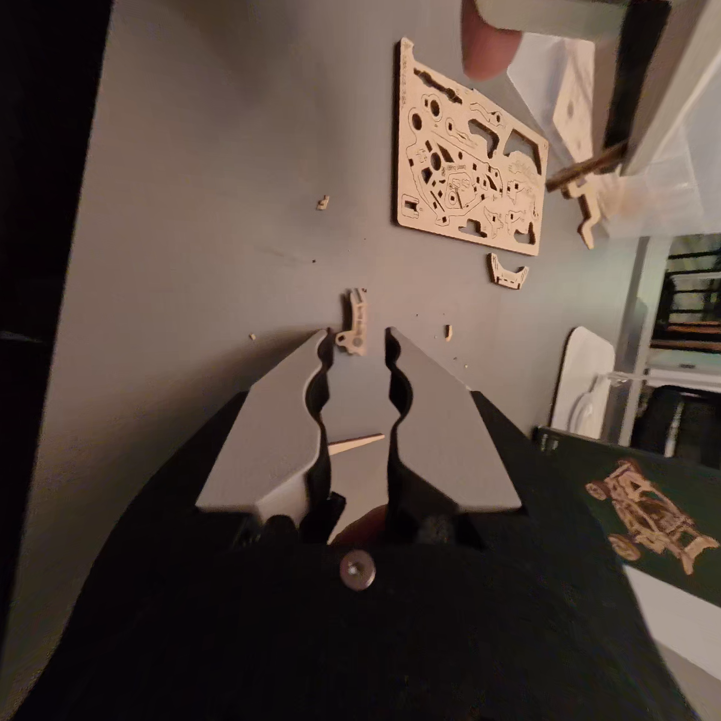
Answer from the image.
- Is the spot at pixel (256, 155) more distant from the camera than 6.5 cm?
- yep
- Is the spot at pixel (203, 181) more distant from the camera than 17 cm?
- nope
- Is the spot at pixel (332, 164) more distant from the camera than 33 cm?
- nope
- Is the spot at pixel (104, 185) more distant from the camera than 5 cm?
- yep
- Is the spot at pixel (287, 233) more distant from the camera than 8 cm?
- yep
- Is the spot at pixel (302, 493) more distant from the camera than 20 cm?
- nope
